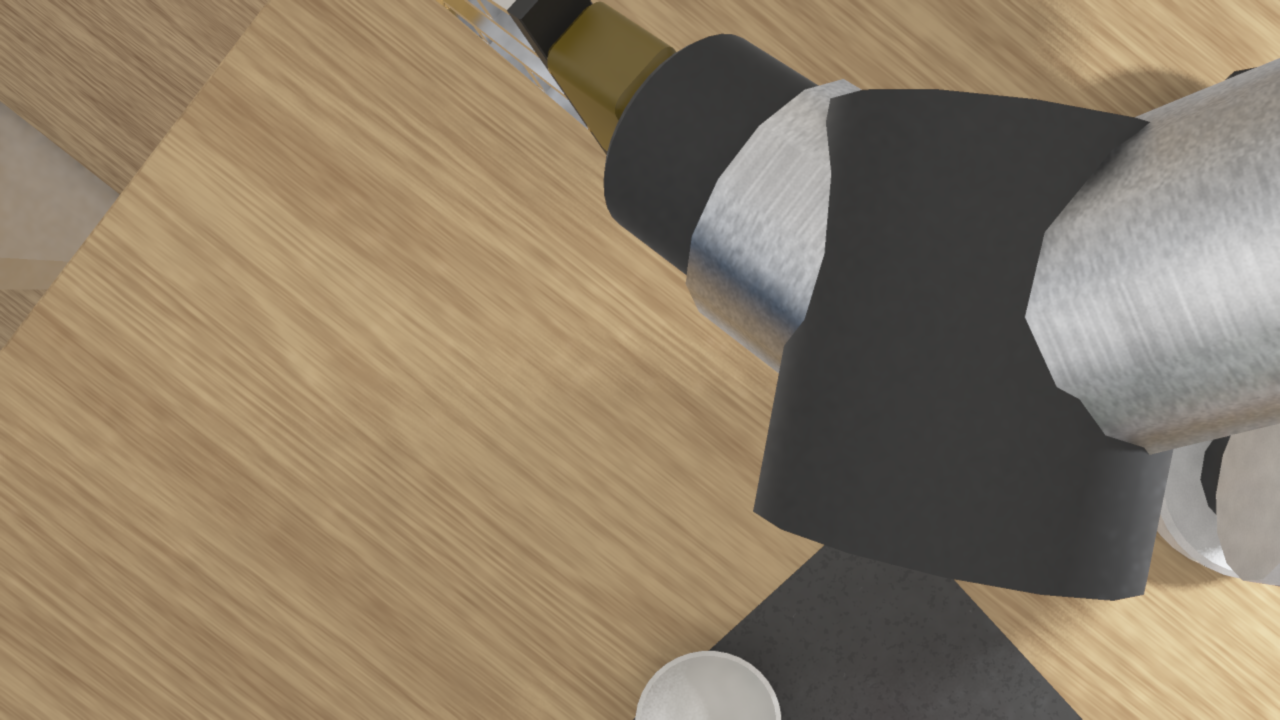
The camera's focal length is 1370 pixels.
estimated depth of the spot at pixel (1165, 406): 12 in.
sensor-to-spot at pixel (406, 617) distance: 33 in.
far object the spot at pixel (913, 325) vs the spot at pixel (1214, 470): The spot at pixel (1214, 470).
